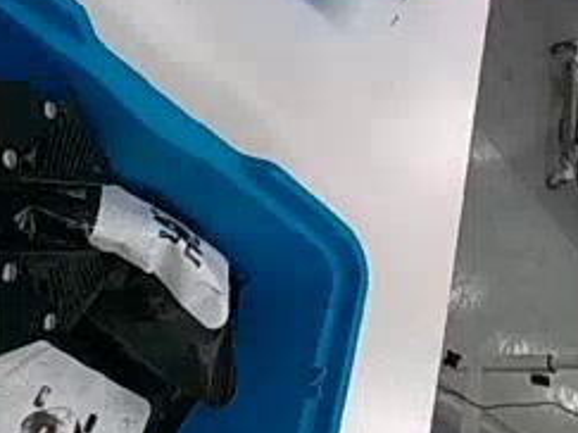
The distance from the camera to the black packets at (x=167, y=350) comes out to 20 cm.
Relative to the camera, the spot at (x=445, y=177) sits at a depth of 47 cm.
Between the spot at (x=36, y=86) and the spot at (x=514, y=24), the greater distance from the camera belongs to the spot at (x=514, y=24).
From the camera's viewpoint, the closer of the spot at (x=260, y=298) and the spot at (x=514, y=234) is the spot at (x=260, y=298).
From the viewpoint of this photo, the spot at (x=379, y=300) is 38 cm away.
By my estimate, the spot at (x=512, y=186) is 245 cm from the camera.
